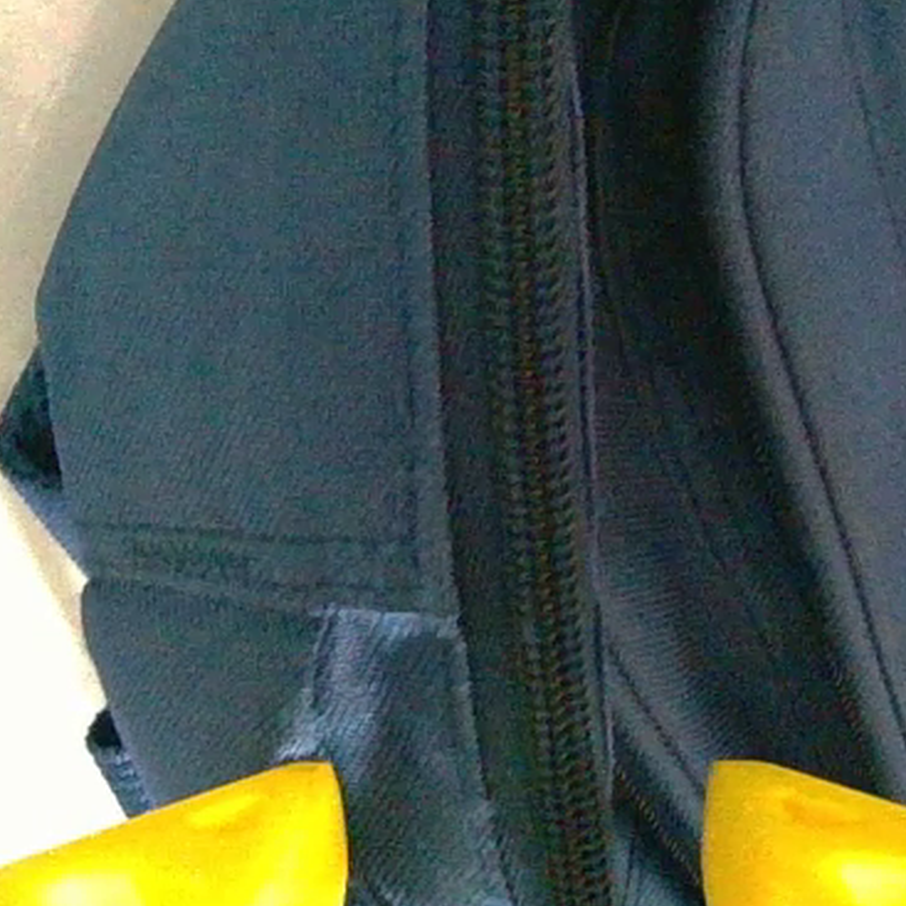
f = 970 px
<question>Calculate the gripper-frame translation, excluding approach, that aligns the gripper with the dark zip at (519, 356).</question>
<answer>1 mm to the left, 48 mm up</answer>
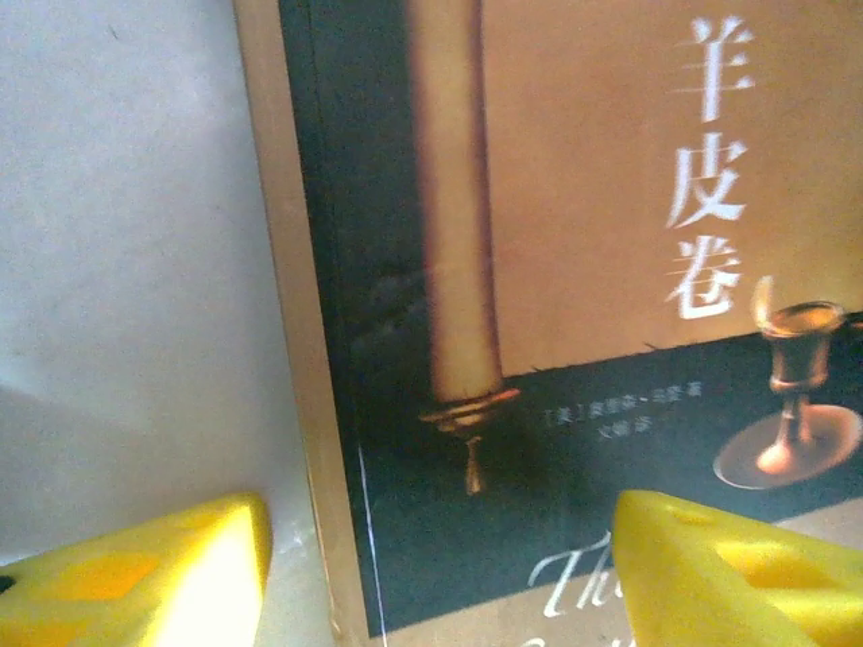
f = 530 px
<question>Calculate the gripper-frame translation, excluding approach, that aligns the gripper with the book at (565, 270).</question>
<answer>20 mm to the right, 42 mm up</answer>
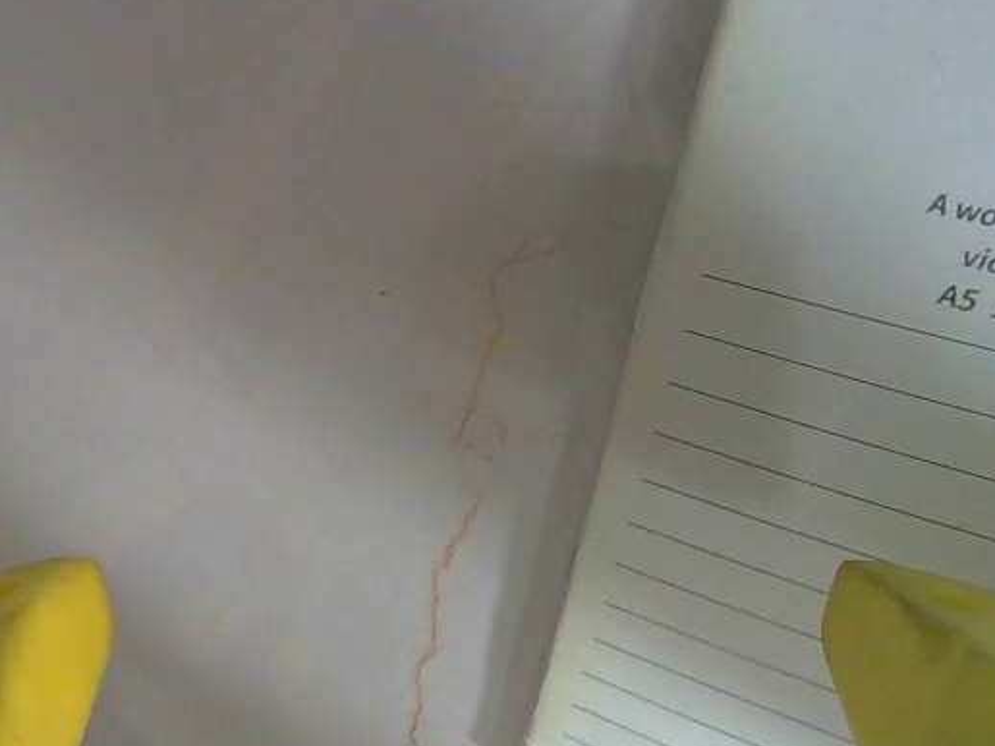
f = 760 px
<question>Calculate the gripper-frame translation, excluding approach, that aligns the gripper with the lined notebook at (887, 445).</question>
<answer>54 mm to the right, 15 mm up</answer>
